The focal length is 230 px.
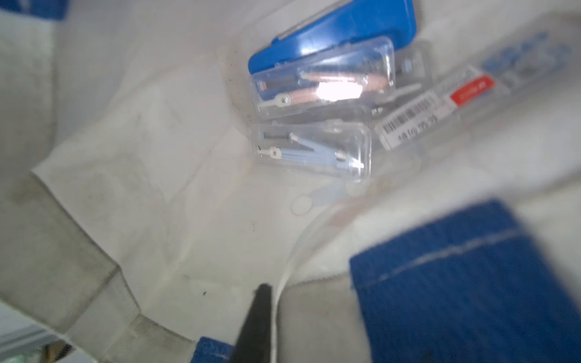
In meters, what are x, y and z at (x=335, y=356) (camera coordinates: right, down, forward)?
(0.016, 0.059, 0.088)

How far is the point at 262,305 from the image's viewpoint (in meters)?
0.083

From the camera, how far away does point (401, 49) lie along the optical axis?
17.5 centimetres

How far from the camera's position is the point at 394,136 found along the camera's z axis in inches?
7.58

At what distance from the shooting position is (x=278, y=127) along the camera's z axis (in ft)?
0.796

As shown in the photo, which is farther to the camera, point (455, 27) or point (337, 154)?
point (337, 154)

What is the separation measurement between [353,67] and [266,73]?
84 millimetres

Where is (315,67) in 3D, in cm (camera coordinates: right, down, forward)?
(2.2, -9.5, 20.2)

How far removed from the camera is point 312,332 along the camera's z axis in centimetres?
7.1

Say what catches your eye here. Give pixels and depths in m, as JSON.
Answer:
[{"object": "blue lid", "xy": [348, 31], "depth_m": 0.181}]

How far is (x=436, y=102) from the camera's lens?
174mm

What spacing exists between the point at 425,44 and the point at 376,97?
4.8cm

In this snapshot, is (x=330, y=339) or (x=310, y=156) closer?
(x=330, y=339)

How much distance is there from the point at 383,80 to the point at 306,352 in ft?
0.603

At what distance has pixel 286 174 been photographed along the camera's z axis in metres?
0.257

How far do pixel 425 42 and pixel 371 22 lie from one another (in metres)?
0.044

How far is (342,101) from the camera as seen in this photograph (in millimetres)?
205

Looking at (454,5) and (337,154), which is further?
(337,154)
